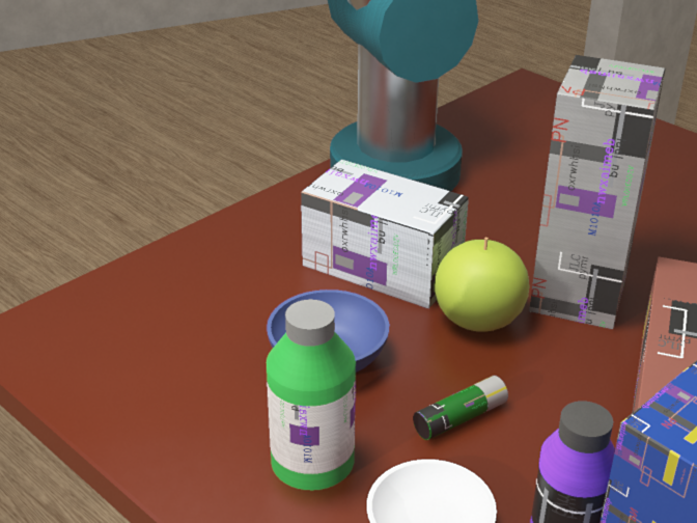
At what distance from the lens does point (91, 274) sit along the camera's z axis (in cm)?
88.5

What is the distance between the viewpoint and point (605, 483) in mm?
597

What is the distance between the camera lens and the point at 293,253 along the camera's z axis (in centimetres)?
91.2

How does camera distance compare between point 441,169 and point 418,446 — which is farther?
point 441,169

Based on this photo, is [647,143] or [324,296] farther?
[324,296]

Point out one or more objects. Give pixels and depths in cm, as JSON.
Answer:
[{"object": "box", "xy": [381, 230], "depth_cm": 83.1}, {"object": "bottle", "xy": [575, 467], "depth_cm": 59.4}, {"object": "battery", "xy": [459, 407], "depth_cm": 72.2}]

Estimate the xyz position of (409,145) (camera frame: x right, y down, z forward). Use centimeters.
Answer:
(5.7, -10.8, 96.9)

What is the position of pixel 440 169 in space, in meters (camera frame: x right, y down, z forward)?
(0.086, -0.086, 0.970)

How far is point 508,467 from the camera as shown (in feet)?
2.30

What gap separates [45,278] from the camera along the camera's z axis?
7.375 ft

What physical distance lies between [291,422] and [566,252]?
0.28m

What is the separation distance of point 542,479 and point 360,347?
22.3cm

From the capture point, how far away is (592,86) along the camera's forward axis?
74.4 cm

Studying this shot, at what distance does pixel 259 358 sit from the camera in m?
0.79

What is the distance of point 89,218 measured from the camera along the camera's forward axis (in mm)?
2448

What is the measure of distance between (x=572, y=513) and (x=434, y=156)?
457mm

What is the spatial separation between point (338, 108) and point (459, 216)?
213.3 cm
